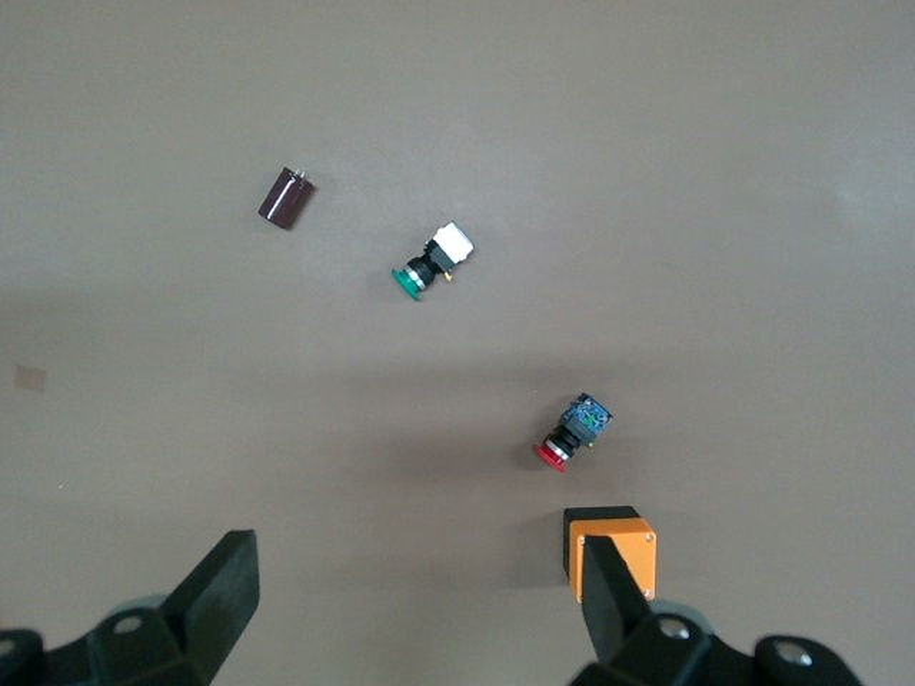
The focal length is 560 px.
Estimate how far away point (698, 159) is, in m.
0.544
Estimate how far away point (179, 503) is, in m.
0.574
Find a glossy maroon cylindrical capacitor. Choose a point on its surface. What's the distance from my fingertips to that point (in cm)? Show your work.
Where the fingertips would meet: pixel (424, 546), depth ≈ 16.4 cm
Glossy maroon cylindrical capacitor: pixel (288, 199), depth ≈ 51.4 cm
Ahead = object depth - fingertip depth = 51.4 - 16.4 = 35.0 cm
Right of the fingertips ≈ -15.0 cm
Down from the fingertips ≈ -19.6 cm
Total distance = √(ahead² + right² + down²) = √(35.0² + (-15.0)² + (-19.6)²) = 42.8 cm
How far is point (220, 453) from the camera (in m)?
0.568
